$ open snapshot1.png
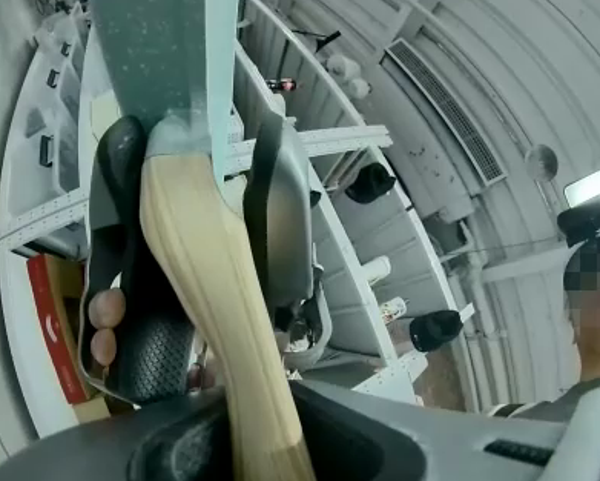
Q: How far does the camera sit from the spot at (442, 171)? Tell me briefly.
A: 1.49 m, roughly.
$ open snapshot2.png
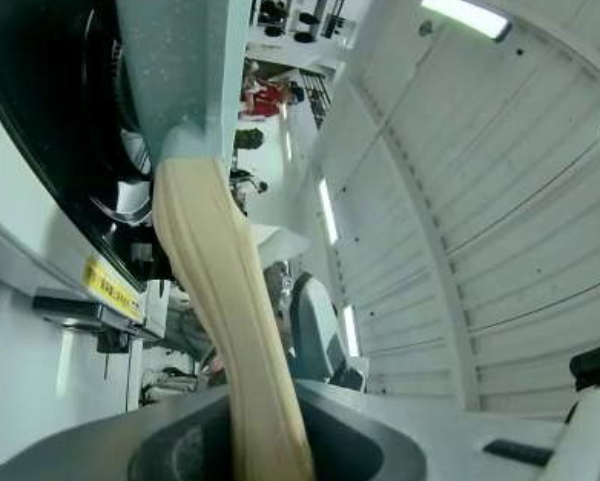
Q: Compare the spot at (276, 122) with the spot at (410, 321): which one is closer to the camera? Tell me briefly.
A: It looks like the spot at (410, 321) is nearer.
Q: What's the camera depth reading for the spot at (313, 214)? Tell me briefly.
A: Maybe 4.43 m.
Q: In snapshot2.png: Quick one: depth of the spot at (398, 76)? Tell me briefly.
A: Roughly 2.66 m.
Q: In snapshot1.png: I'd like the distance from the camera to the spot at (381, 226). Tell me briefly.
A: The camera is 1.24 m from the spot at (381, 226).
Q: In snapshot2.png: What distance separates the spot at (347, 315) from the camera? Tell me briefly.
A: Roughly 2.88 m.
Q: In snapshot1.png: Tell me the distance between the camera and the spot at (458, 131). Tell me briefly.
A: I'd say 1.37 m.
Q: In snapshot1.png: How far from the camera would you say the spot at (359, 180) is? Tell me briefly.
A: Estimated at 0.93 m.
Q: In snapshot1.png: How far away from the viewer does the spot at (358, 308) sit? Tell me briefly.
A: It's roughly 0.88 m from the lens.
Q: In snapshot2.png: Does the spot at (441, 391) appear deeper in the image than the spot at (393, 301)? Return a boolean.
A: false
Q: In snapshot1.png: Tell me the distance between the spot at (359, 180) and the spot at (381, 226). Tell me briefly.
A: Around 0.40 m.
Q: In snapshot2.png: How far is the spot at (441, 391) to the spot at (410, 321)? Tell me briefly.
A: Roughly 0.76 m.
